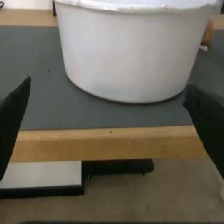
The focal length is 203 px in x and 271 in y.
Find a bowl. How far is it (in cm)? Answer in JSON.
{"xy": [132, 42], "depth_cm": 23.0}
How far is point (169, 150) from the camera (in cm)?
22.6
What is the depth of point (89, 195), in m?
1.149
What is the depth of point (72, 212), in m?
1.073
